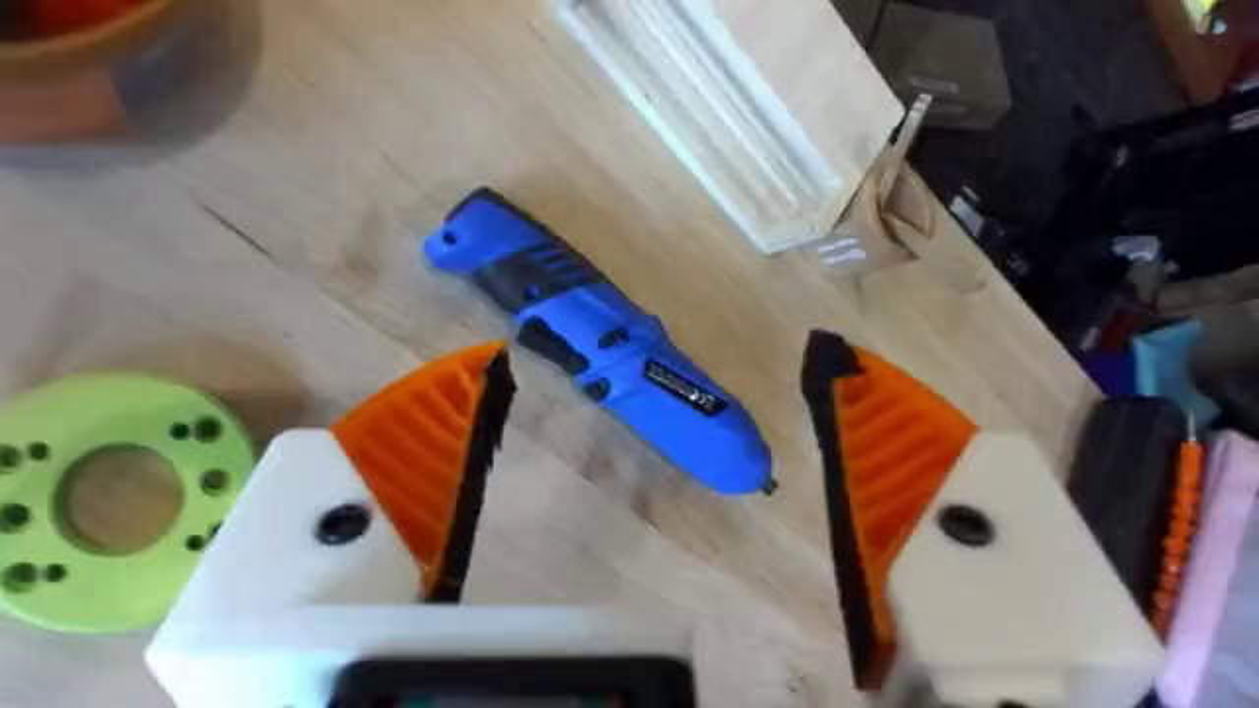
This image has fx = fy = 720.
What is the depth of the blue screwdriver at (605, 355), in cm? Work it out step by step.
Physical size ≈ 5.0 cm
Endpoints: (578, 389), (644, 310)
Apparent size = √((644 − 578)² + (389 − 310)²) = 103 px
Depth = focal length × physical size / apparent size = 720 × 5.0 / 103 = 35.0 cm
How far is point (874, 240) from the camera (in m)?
0.438
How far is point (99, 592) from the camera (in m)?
0.249
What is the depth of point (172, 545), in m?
0.261
